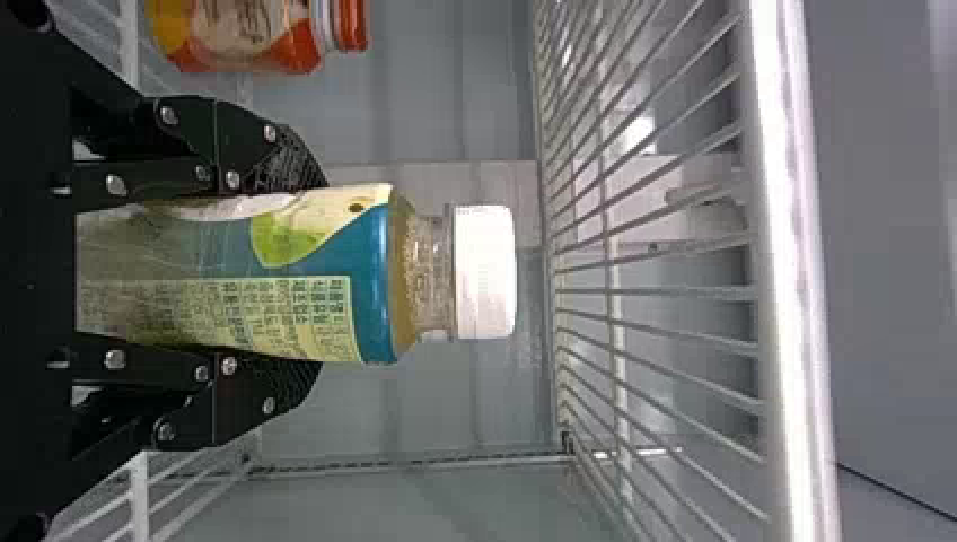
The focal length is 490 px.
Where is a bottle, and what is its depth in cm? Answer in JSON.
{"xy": [317, 276], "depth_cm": 12.5}
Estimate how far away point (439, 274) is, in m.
0.133
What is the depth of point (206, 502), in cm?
35.0
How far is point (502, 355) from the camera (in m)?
0.481
